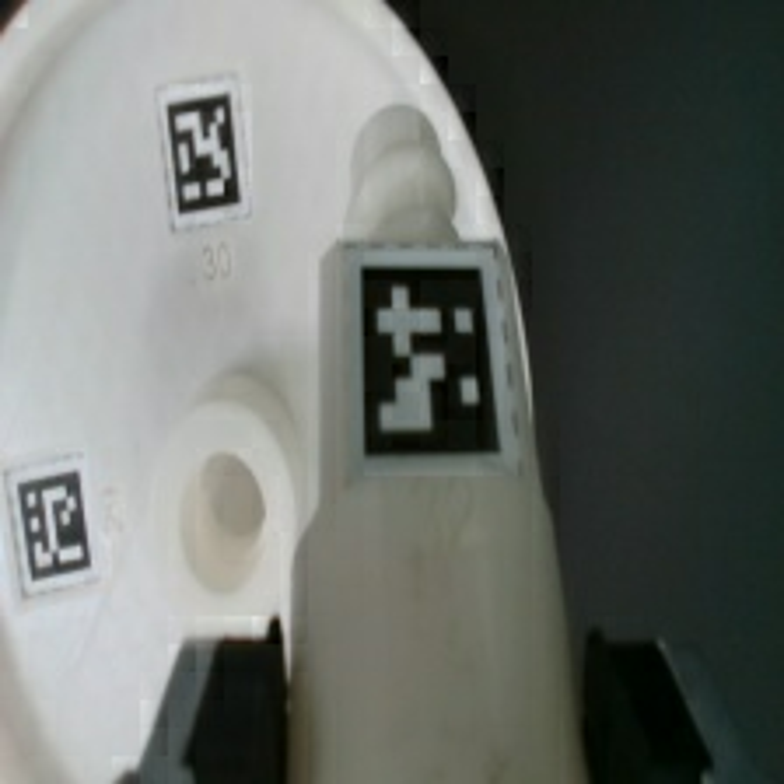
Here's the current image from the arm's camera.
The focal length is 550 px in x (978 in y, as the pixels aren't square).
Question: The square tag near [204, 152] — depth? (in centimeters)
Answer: 18

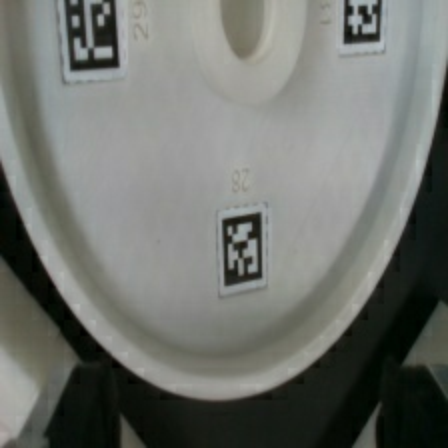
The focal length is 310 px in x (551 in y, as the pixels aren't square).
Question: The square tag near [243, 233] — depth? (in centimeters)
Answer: 15

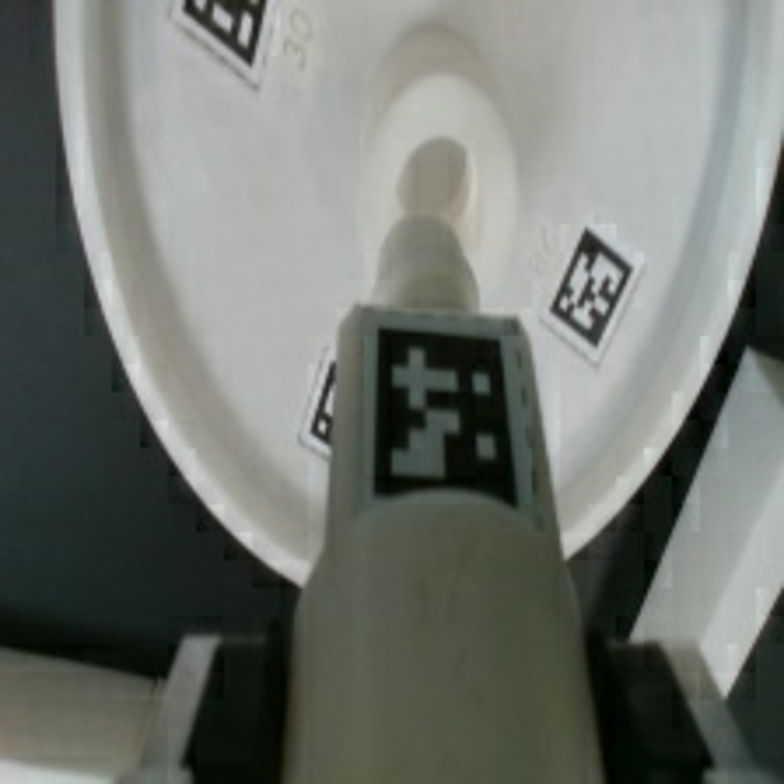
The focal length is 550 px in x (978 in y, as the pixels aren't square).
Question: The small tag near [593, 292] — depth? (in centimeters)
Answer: 19

